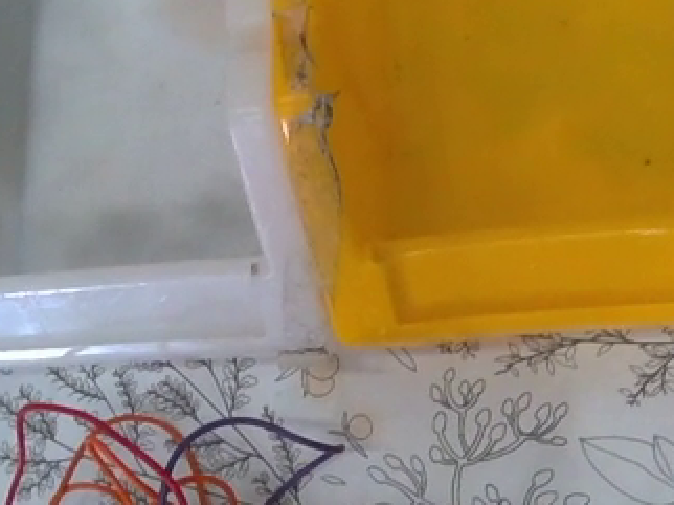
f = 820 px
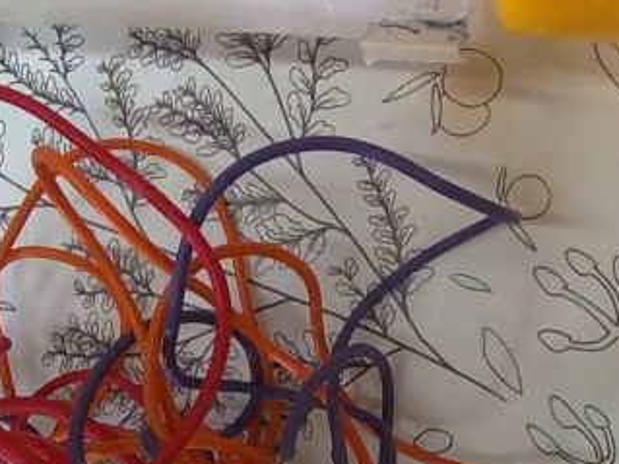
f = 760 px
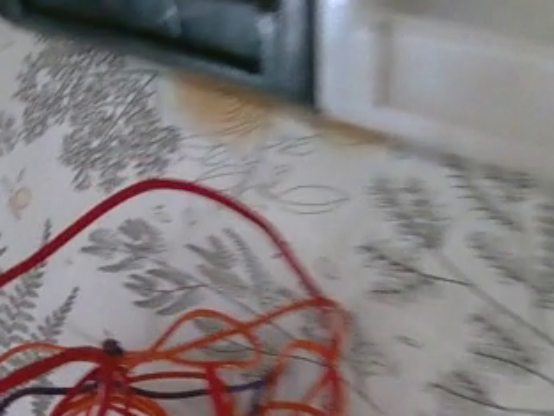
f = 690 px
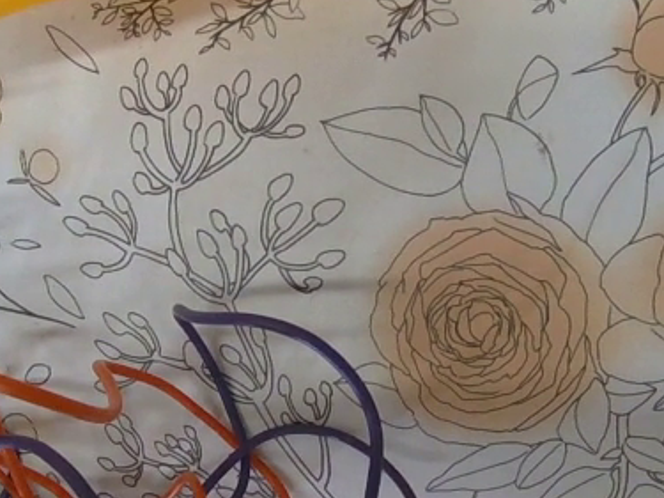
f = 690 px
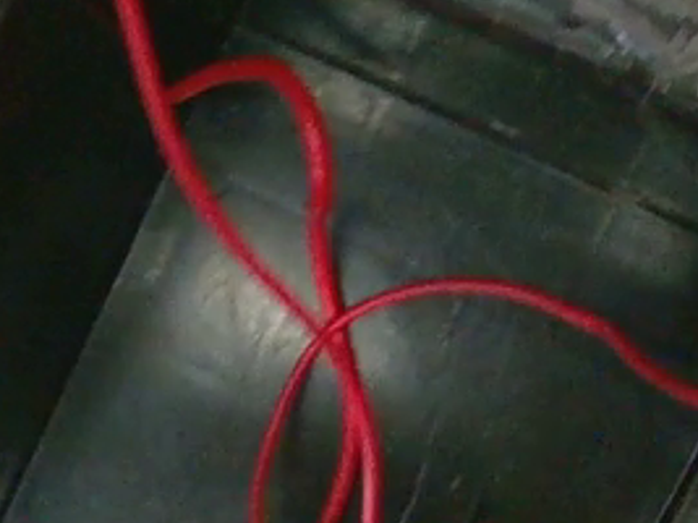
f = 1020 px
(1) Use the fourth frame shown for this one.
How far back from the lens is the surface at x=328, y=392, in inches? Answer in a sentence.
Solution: The range from the camera to the surface at x=328, y=392 is 4.9 in.
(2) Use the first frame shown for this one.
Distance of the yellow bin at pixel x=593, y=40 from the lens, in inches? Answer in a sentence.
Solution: By my estimate, the yellow bin at pixel x=593, y=40 is 9.0 in from the camera.
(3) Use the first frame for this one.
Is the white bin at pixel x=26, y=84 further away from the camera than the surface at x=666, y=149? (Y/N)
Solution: Y
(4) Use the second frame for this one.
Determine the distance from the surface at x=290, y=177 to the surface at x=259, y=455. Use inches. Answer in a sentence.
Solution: The straight-line distance between the surface at x=290, y=177 and the surface at x=259, y=455 is 1.8 in.
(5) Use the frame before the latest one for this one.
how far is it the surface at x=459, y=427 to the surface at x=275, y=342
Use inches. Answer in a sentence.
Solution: distance from the surface at x=459, y=427 to the surface at x=275, y=342 is roughly 1.4 in
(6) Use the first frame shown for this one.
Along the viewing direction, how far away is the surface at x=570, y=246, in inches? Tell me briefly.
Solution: The depth of the surface at x=570, y=246 is 7.0 in.
